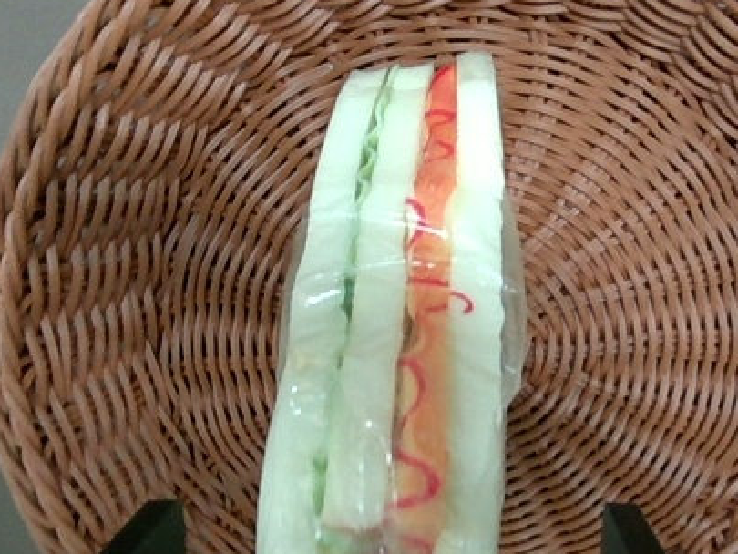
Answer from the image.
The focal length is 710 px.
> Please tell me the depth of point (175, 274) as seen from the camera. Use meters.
0.26 m.
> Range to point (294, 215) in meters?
0.24 m.
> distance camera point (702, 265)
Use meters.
0.23 m.
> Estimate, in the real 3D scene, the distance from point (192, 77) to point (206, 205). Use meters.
0.04 m.
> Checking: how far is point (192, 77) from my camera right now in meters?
0.22 m.
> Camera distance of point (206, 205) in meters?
0.25 m.
